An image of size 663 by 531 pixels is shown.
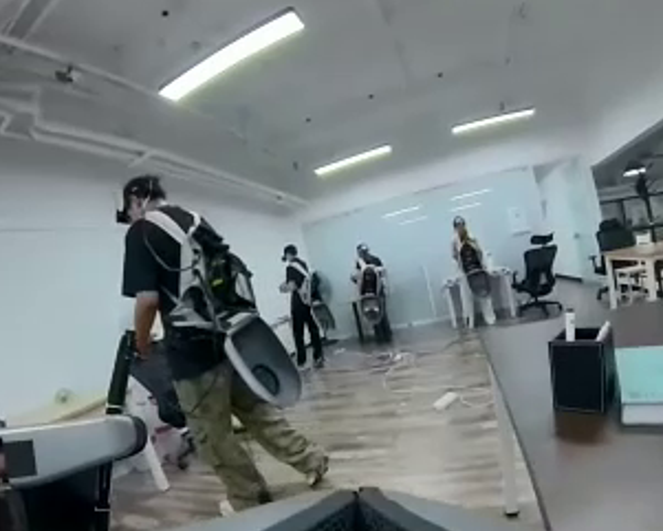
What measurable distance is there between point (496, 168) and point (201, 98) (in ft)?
14.71

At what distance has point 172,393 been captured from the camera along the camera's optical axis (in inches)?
88.99

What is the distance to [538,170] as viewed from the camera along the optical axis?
509.7 cm

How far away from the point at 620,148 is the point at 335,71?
395.1 centimetres

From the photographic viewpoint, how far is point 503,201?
16.635ft

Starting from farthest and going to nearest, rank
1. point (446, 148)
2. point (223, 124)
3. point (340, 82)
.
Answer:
point (446, 148), point (340, 82), point (223, 124)

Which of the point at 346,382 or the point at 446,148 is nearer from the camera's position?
the point at 346,382

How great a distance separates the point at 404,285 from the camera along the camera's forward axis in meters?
5.63

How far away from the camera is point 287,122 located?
5156 millimetres

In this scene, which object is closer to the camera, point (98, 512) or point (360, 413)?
point (98, 512)

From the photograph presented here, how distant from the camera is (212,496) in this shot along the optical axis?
5.456 feet

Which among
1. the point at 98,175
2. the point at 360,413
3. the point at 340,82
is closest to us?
the point at 360,413

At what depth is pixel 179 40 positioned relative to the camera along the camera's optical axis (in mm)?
2777

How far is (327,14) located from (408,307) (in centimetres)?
437.7

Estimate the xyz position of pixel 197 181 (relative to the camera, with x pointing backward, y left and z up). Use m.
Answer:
(-4.251, 1.743, 1.116)

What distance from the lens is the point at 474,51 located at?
4.00 meters

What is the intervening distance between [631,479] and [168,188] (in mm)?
4534

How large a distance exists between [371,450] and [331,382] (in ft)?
5.87

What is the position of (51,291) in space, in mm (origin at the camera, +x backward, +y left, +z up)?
(-2491, 2461, -141)

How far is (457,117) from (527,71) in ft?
4.47

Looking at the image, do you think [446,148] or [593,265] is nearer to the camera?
[593,265]

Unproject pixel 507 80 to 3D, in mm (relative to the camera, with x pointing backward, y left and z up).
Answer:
(-4663, -2695, 3029)

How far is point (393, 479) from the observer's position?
58.35 inches
